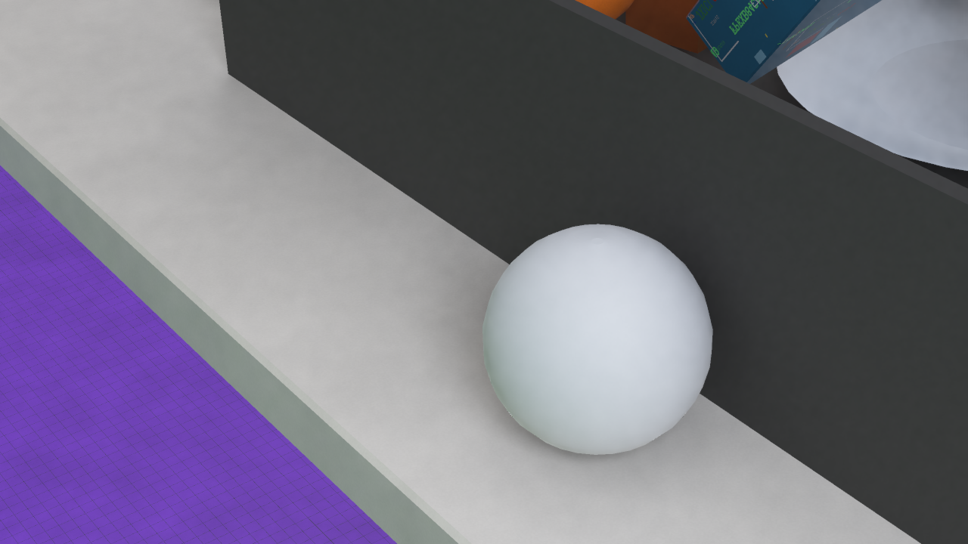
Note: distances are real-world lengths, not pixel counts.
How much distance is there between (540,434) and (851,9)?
225mm

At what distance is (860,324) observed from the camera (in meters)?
0.505

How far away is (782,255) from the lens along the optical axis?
524 millimetres

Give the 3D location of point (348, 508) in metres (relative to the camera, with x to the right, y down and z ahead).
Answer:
(-0.121, 0.212, 1.510)

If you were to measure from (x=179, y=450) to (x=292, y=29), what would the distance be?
91.2 centimetres

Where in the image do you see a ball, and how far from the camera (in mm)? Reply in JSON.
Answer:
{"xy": [597, 339], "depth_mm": 512}

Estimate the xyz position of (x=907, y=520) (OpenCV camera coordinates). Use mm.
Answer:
(130, 76, 519)

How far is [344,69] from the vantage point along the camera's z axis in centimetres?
71.5

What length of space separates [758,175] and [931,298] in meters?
0.070

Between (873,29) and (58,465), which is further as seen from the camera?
(58,465)

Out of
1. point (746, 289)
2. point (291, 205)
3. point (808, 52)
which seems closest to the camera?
point (746, 289)

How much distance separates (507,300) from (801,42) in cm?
18.6

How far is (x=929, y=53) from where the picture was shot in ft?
2.601

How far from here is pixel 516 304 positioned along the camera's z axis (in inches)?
20.74

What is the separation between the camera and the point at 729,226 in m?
0.540

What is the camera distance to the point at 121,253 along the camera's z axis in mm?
699

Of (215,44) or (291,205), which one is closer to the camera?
(291,205)

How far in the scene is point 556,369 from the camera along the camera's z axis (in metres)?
0.516
